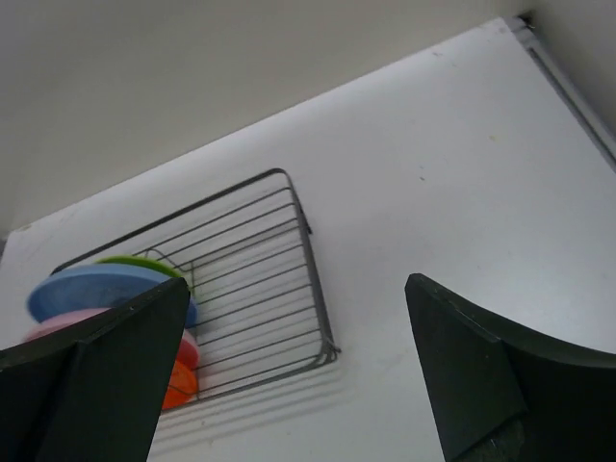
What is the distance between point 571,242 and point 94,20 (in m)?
0.668

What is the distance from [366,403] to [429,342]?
0.336 m

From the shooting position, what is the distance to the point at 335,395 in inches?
17.16

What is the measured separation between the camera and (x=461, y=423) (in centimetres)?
9.7

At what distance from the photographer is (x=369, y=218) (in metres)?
0.515

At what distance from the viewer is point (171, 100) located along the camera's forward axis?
0.648m

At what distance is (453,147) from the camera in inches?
20.12

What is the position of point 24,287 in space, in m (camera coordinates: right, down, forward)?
(-0.557, 0.104, 0.734)

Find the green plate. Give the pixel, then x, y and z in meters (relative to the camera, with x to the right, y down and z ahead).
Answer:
[145,261], at (-0.209, 0.035, 0.483)

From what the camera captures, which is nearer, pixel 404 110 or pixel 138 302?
pixel 138 302

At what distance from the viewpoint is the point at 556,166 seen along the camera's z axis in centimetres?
44.9

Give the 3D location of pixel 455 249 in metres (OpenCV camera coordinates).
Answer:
(0.174, 0.019, 0.453)

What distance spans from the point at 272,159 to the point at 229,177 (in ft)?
0.271

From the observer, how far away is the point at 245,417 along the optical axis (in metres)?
0.463

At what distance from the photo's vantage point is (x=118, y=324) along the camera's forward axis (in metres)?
0.096

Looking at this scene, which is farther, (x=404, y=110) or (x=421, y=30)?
(x=421, y=30)

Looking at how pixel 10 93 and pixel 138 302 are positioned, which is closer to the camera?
pixel 138 302

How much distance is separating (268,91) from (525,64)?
39.9cm
